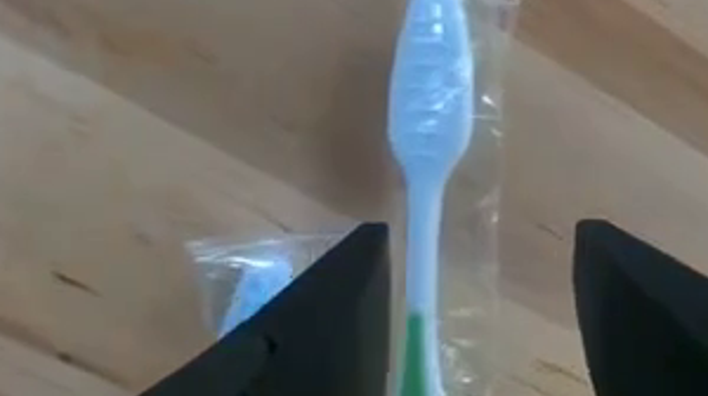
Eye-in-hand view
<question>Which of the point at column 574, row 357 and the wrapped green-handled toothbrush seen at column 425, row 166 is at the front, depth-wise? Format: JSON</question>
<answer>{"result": "wrapped green-handled toothbrush seen at column 425, row 166"}</answer>
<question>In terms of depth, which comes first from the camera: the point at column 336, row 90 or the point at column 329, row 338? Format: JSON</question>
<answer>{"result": "point at column 329, row 338"}</answer>
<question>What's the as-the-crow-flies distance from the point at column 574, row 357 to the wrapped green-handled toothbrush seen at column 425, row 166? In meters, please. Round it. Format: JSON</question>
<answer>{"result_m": 0.06}</answer>
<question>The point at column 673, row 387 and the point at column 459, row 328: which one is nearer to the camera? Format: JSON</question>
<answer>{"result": "point at column 673, row 387"}</answer>
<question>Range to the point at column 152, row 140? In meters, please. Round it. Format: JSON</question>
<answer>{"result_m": 0.13}</answer>
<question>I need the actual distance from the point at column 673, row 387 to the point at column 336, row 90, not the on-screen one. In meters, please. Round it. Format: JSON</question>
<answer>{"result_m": 0.08}</answer>
